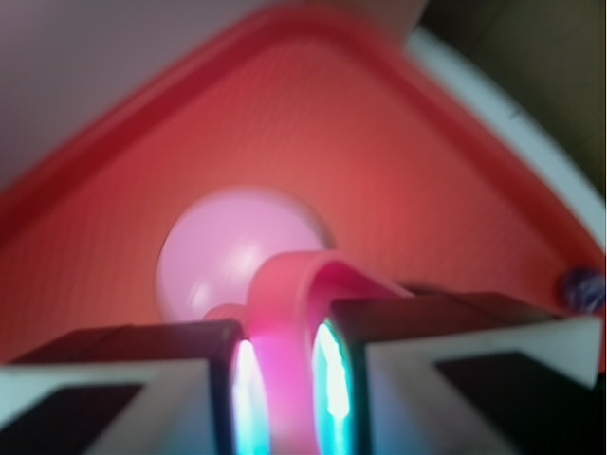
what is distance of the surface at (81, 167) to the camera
That's 17.1 cm.
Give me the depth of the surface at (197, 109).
Around 18.6 cm.
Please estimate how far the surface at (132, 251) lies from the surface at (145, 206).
About 2.6 cm.
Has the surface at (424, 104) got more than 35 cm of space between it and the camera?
no
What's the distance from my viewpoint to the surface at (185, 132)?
Maybe 18.3 cm.
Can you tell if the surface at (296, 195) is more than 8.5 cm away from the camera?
yes
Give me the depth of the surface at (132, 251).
Around 16.8 cm.
